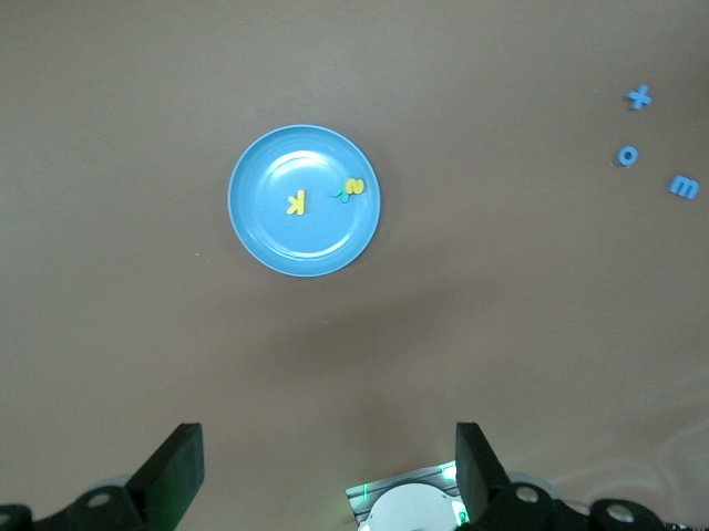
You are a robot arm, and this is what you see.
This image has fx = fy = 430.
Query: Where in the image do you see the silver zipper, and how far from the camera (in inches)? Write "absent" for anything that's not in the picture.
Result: absent
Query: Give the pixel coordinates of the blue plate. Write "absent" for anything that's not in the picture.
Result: column 305, row 200
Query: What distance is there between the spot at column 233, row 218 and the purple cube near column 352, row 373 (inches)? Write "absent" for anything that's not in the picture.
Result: absent
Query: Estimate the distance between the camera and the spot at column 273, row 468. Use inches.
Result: 26.7
